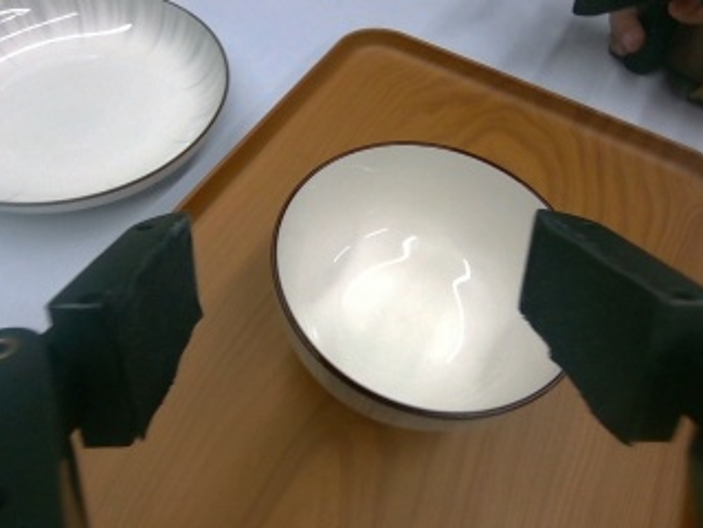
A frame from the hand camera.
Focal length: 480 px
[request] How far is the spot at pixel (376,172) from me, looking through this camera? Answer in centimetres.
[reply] About 20.6 centimetres.
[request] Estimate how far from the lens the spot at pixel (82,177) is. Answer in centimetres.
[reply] About 24.7 centimetres.
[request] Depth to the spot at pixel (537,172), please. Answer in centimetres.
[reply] About 29.4 centimetres.
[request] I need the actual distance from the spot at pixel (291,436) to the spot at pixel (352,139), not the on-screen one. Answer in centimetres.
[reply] About 17.7 centimetres.
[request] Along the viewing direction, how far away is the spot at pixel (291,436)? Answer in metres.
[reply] About 0.195 metres.
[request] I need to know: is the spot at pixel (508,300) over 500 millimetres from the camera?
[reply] No.
